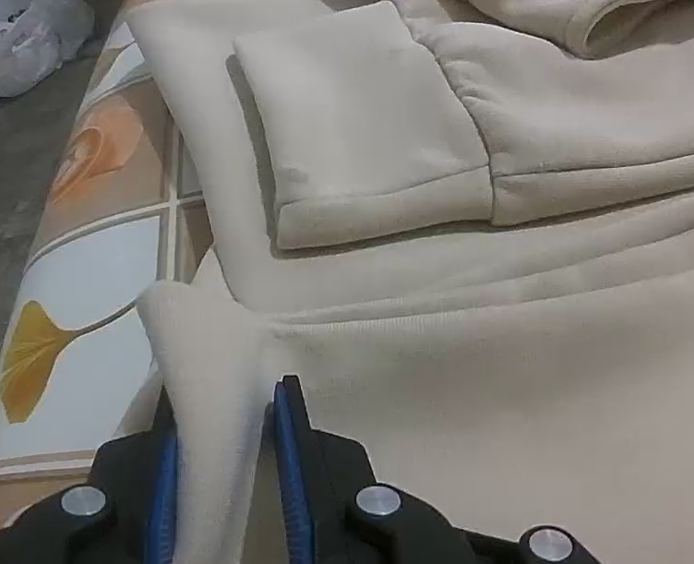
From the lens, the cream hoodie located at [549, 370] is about 4.9 inches away.
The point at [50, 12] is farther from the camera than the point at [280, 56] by 43.9 inches.
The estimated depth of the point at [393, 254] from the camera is 6.0 inches.
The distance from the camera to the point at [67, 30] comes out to 53.3 inches.
